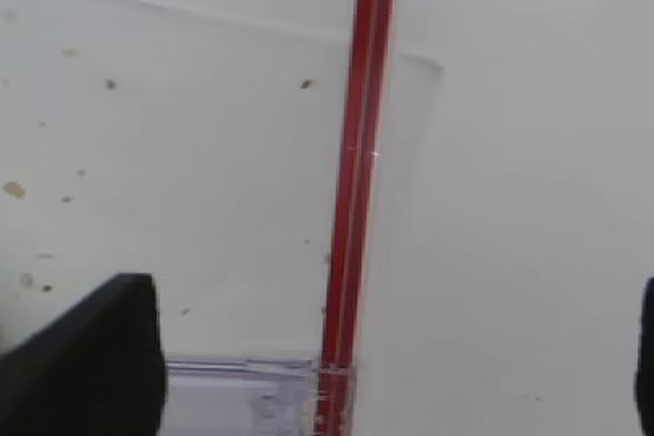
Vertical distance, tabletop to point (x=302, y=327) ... 0cm
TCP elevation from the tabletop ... 12cm
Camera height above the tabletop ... 23cm
